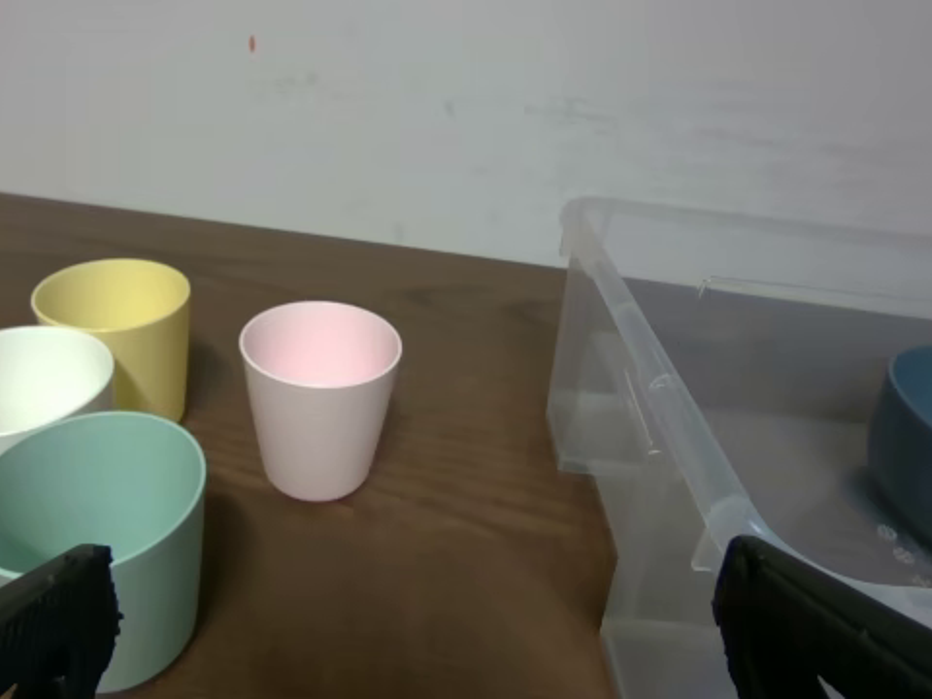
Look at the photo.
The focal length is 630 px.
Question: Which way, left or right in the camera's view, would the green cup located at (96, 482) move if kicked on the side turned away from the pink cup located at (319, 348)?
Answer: right

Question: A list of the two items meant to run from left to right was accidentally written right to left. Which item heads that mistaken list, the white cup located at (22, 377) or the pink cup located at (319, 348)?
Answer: the pink cup

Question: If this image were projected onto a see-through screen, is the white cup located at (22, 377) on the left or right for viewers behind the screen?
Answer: right

